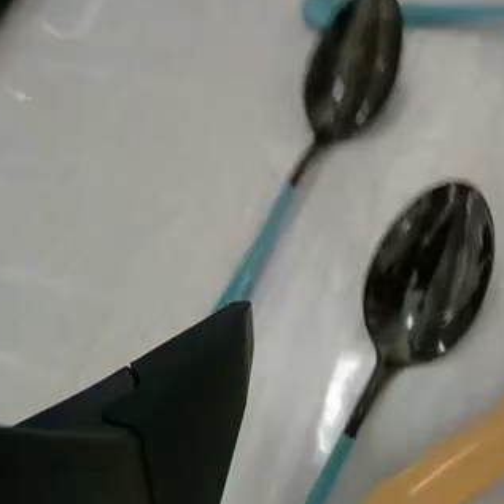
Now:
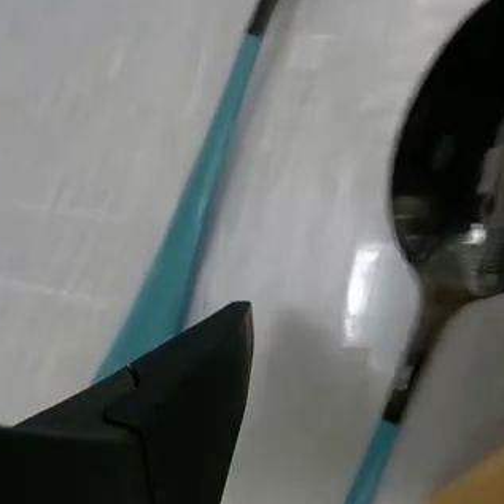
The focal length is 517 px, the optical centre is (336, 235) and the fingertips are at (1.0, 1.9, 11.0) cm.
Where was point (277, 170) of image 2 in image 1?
[293, 273]
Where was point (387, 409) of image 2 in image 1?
[346, 428]
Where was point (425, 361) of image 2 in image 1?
[373, 402]
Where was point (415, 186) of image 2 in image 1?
[379, 292]
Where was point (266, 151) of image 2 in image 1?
[287, 260]
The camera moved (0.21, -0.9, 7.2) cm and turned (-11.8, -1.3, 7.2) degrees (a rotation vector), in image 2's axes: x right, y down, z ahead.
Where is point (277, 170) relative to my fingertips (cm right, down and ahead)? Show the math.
Same point in image 1: (293, 273)
Lens distortion: small
Without the rotation = (293, 273) rotated by (11.8, 1.3, -7.2) degrees = (303, 171)
Shift in x = 303 - 277 = 26 px
Pixels from centre = 303 - 336 = -33 px
Depth = (focal length × move right - pixels from centre × move ahead) / shift = (517 × 0.21 - (-33) × 7.2) / 26 = (108.57 - (-237.6)) / 26 = 346.17 / 26 = 13.3 cm
Right of the camera = (x - centre x) × depth / focal length = (277 - 336) × 13.3 / 517 = -1.5 cm
Down from the camera = (y - centre y) × depth / focal length = (170 - 235) × 13.3 / 517 = -1.7 cm
From the fingertips = (right, down, depth) - fingertips = (-1.5, -1.7, 13.3) - (1.0, 1.9, 11.0) = (-2.5, -3.6, 2.3) cm
Would closing now pinch that exact spot? no
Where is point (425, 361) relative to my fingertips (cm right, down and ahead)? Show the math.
Same point in image 1: (373, 402)
Lens distortion: small
Without the rotation = (373, 402) rotated by (11.8, 1.3, -7.2) degrees = (396, 284)
Shift in y = 284 - 361 = -77 px
Pixels from centre = 284 - 235 = 49 px
Depth = (focal length × move down - pixels from centre × move ahead) / shift = (517 × (-0.9) - 49 × 7.2) / (-77) = (-465.3 - 352.8) / (-77) = -818.1 / (-77) = 10.6 cm
Right of the camera = (x - centre x) × depth / focal length = (425 - 336) × 10.6 / 517 = 1.8 cm
Down from the camera = (y - centre y) × depth / focal length = (361 - 235) × 10.6 / 517 = 2.6 cm
From the fingertips = (right, down, depth) - fingertips = (1.8, 2.6, 10.6) - (1.0, 1.9, 11.0) = (0.8, 0.7, -0.4) cm
Would closing now pinch that exact spot? yes
